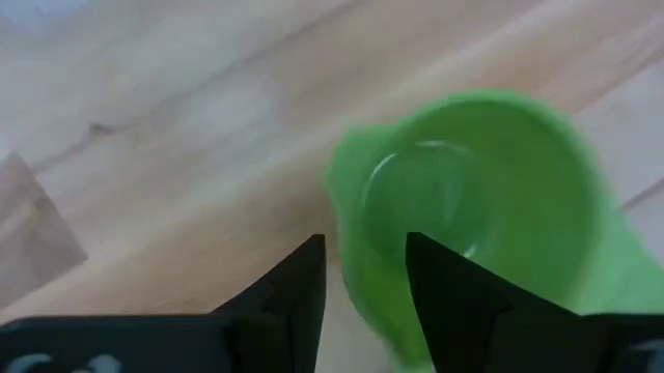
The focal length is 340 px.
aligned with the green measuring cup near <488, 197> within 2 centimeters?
no

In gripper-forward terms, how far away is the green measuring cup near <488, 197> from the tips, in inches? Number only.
0.8

